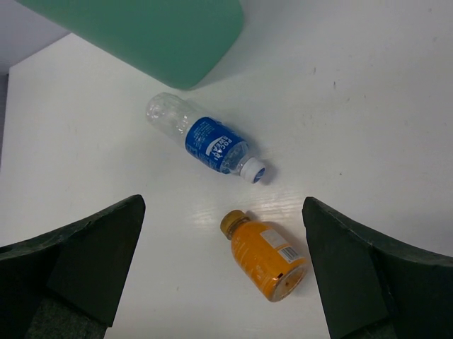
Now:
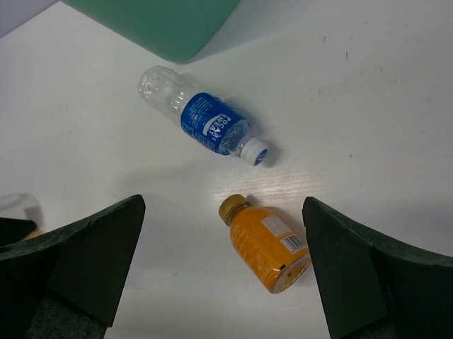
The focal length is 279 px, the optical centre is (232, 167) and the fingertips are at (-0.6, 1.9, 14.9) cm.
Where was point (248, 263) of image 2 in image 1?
[248, 273]
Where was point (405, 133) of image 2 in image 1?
[388, 153]
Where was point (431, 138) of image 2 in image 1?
[411, 157]
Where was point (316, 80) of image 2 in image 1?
[307, 106]
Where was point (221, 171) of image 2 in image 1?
[221, 189]
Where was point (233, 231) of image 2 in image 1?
[234, 243]
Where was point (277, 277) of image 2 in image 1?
[276, 285]
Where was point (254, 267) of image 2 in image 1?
[254, 277]
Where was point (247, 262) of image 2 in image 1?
[247, 272]
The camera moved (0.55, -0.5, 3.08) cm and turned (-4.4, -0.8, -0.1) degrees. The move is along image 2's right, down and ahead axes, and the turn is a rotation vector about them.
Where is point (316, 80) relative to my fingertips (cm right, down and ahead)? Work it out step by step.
Match in image 1: (307, 106)
Lens distortion: small
With the camera's turn undone = (307, 106) rotated by (4.4, 0.8, 0.1) degrees = (313, 83)
Shift in x = 313 - 316 = -3 px, too small to triangulate
Estimated depth ≈ 34.3 cm
Right of the camera ≈ 10.3 cm
Down from the camera ≈ -10.9 cm
From the fingertips = (right, down, depth) - fingertips = (10.3, -10.9, 34.3) - (-0.6, 1.9, 14.9) = (10.9, -12.8, 19.4) cm
Between the fingers? no
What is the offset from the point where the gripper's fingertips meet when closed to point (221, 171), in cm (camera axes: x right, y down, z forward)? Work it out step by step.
Match in image 1: (221, 189)
Lens distortion: small
With the camera's turn undone = (221, 189) rotated by (4.4, 0.8, 0.1) degrees = (225, 168)
Shift in x = 225 - 221 = 4 px, too small to triangulate
Estimated depth ≈ 39.0 cm
Right of the camera = (x - centre x) × depth / focal length = (221 - 232) × 39.0 / 279 = -1.5 cm
Down from the camera = (y - centre y) × depth / focal length = (171 - 167) × 39.0 / 279 = 0.6 cm
From the fingertips = (right, down, depth) - fingertips = (-1.5, 0.6, 39.0) - (-0.6, 1.9, 14.9) = (-0.9, -1.3, 24.1) cm
Between the fingers? no
